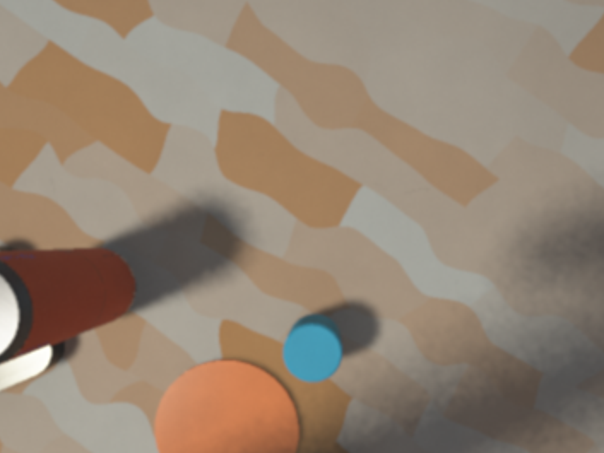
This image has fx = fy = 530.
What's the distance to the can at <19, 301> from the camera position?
Roughly 23.7 cm.
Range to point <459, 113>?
35.9 cm from the camera.
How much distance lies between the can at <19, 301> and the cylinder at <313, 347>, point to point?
It's about 16.0 cm.
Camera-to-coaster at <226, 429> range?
Roughly 35.9 cm.
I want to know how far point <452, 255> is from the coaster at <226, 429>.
~19.9 cm
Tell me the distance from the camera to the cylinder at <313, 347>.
Estimated at 31.8 cm.
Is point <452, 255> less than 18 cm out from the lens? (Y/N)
N
